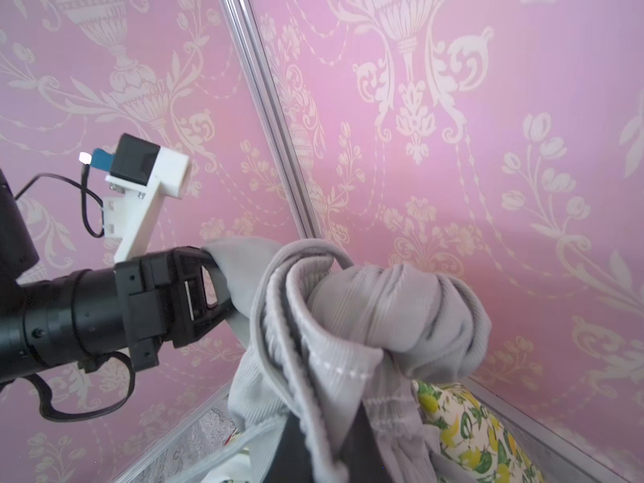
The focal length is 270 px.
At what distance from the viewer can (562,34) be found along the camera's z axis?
20.4 cm

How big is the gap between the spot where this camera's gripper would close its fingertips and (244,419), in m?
0.036

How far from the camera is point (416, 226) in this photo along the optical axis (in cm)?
42.5

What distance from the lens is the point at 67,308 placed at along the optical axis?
174mm

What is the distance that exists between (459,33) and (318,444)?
327 mm

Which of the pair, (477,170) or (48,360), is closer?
(48,360)

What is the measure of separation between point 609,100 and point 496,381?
41.8 cm

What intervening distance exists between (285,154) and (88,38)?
1.121 ft

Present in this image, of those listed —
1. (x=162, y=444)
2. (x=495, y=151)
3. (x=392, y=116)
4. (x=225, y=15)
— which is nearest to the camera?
(x=495, y=151)

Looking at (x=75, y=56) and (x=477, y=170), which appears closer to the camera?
(x=477, y=170)

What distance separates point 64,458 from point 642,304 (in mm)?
872

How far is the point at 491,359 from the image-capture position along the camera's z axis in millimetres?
442

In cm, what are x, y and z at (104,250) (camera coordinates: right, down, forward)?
(-36.9, 1.3, 46.2)

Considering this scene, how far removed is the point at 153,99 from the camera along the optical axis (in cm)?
44.5

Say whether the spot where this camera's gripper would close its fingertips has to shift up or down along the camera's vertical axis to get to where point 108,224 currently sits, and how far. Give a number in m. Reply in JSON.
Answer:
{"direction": "up", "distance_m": 0.060}

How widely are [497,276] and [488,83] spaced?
221 millimetres

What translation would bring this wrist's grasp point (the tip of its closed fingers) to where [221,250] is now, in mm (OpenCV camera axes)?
(-80, -42, 123)

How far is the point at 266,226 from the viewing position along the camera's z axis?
637mm

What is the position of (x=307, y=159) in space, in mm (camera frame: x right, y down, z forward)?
(-31, -163, 572)

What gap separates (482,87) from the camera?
0.263 metres

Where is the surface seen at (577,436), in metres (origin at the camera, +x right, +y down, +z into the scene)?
(0.359, 0.256, 0.385)

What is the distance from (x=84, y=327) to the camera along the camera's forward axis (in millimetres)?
176

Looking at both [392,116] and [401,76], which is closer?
[401,76]

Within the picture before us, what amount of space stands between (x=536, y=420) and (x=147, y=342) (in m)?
0.557

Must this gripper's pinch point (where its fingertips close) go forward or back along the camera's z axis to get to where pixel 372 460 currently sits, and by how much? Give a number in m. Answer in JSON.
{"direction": "back", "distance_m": 0.034}

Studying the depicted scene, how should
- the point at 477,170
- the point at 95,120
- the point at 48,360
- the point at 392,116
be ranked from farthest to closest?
the point at 95,120 > the point at 392,116 > the point at 477,170 > the point at 48,360

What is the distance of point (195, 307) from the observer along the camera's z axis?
20.7 centimetres
